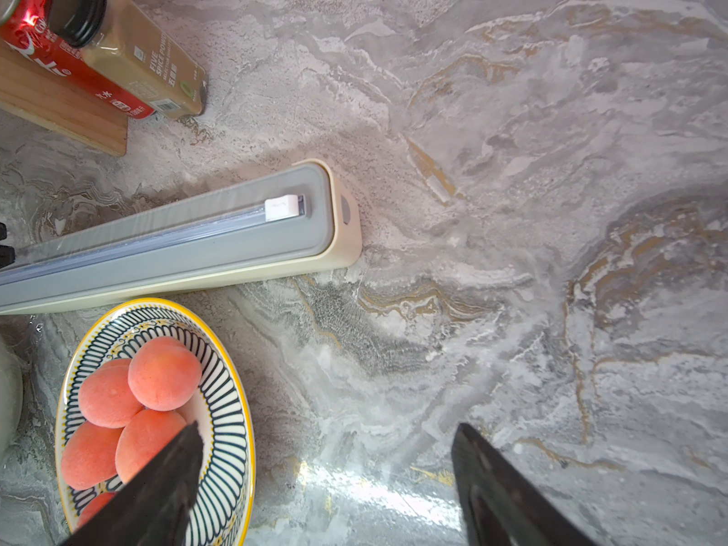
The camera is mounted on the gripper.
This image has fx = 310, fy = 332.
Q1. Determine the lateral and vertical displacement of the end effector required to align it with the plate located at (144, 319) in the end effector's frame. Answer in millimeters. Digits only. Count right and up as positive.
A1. [-153, -65]

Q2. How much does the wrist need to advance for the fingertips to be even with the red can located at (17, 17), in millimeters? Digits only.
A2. 187

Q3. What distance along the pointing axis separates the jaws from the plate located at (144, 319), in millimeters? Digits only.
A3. 150

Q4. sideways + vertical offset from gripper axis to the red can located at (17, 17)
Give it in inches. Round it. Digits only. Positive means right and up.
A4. [-8, 5]

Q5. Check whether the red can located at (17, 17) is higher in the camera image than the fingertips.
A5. yes

